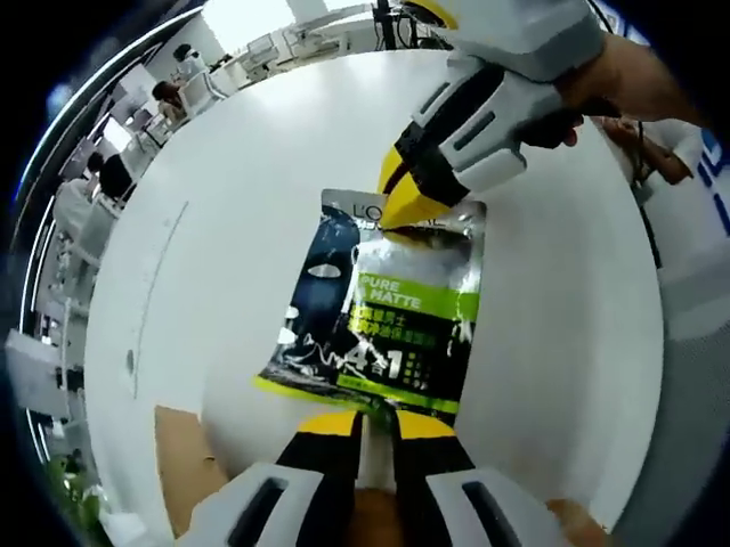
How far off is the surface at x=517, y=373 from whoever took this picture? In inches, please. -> 4.8 in
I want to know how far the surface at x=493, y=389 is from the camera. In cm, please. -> 12.3 cm
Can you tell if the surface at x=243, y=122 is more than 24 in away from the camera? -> no
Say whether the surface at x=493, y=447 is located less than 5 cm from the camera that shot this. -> no
